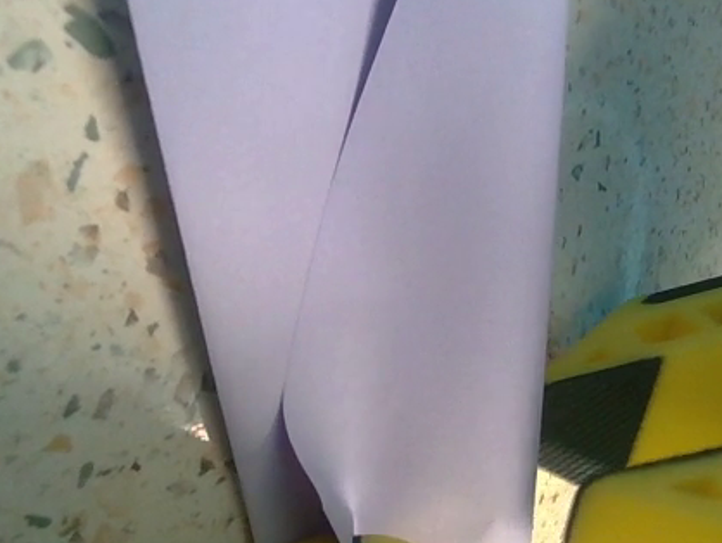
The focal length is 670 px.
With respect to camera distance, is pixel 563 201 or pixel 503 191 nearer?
pixel 503 191

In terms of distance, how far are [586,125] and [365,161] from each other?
0.067m

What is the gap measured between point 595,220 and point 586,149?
16 millimetres

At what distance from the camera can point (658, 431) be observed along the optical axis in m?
0.117

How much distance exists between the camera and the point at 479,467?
102 mm

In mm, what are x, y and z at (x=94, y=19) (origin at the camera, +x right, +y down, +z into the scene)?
(-24, -22, 61)

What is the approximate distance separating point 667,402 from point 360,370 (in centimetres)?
6.1

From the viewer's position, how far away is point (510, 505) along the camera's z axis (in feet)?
0.349

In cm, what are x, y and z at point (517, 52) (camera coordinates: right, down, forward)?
(2.1, -2.9, 9.2)

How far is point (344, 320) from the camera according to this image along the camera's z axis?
0.276ft

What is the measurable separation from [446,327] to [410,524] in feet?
0.097

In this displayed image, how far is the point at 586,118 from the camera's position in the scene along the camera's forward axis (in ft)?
0.434

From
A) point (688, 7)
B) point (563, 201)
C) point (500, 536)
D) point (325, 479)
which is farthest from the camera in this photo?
point (688, 7)

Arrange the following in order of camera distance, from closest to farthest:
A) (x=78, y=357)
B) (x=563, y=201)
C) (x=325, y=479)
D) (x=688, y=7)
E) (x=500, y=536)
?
1. (x=78, y=357)
2. (x=325, y=479)
3. (x=500, y=536)
4. (x=563, y=201)
5. (x=688, y=7)

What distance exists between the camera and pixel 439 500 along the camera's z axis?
0.323ft

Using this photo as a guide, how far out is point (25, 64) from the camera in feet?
0.186

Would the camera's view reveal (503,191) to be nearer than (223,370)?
No

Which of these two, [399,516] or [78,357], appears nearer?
[78,357]

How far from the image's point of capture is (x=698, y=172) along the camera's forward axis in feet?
0.604

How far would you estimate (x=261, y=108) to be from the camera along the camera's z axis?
72 mm

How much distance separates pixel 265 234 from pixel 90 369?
0.077ft

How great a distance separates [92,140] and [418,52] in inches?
1.65

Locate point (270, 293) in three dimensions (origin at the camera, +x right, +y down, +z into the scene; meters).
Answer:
(-0.010, 0.003, 0.076)
